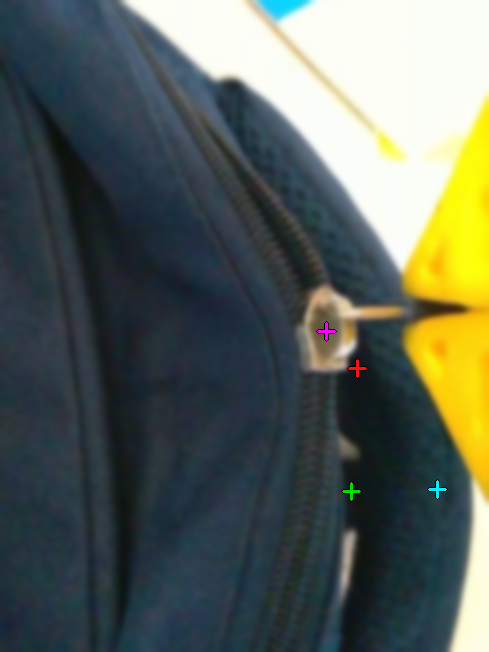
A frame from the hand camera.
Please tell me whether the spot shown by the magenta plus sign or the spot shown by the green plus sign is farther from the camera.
spot shown by the green plus sign
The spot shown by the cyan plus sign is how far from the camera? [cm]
15.4
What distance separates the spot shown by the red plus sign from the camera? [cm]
16.1
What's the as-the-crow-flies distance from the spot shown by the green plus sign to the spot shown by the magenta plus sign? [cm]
7.8
